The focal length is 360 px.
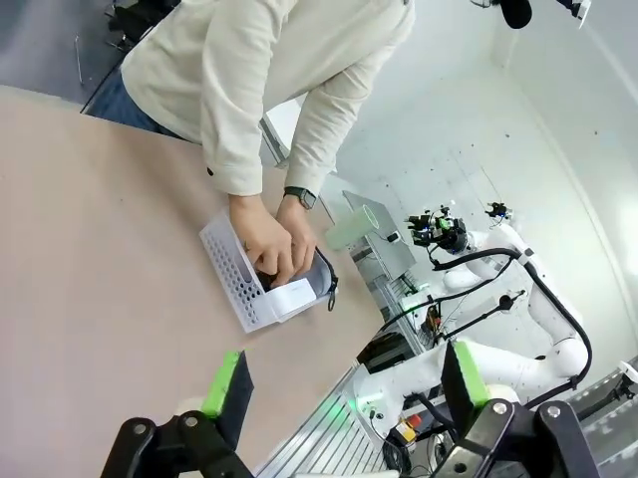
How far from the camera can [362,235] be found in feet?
3.660

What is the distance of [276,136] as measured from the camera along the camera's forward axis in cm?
130.4

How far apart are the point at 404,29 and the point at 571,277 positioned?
3.274 metres

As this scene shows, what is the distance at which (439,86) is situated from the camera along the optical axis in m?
3.390

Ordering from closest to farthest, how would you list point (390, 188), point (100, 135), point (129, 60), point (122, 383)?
point (122, 383), point (100, 135), point (129, 60), point (390, 188)

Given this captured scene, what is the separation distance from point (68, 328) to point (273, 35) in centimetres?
49.8

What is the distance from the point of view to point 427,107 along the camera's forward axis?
347.4 centimetres

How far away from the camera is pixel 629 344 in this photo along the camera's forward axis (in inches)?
105.87

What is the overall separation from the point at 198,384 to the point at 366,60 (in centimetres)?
72.2

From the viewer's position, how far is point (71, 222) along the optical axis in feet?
1.222

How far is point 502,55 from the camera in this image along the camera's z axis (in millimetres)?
2757

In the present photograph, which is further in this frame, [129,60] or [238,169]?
[129,60]

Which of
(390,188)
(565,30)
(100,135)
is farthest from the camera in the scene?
(390,188)

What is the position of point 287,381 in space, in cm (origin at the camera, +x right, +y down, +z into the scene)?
(-6.7, 21.7, 59.6)

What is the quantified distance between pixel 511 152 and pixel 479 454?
146.58 inches

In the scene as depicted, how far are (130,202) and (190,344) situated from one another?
23.1 cm

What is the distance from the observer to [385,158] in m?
3.727

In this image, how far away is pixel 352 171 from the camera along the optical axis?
389.1 cm

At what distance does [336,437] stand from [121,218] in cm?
61.9

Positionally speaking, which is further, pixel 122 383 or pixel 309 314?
pixel 309 314

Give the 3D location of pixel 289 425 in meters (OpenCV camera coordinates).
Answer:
(-0.060, 0.273, 0.537)

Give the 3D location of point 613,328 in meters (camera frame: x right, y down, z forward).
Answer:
(2.922, 0.722, 2.780)

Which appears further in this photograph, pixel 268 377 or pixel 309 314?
pixel 309 314
